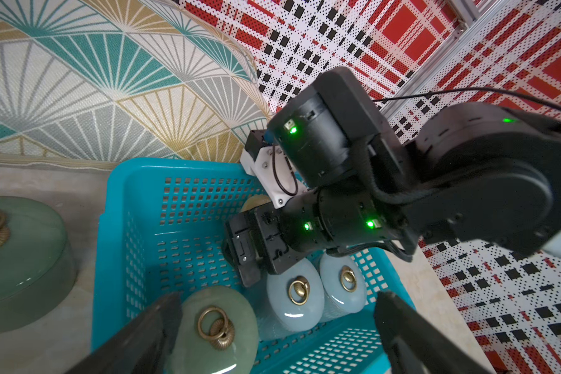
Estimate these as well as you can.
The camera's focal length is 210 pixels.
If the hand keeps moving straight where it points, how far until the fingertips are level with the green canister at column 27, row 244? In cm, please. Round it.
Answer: Measured along the approach axis, the fingertips are short of the green canister at column 27, row 244 by 6 centimeters.
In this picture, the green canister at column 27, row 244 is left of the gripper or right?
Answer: Horizontally, the green canister at column 27, row 244 is offset from the gripper to the left.
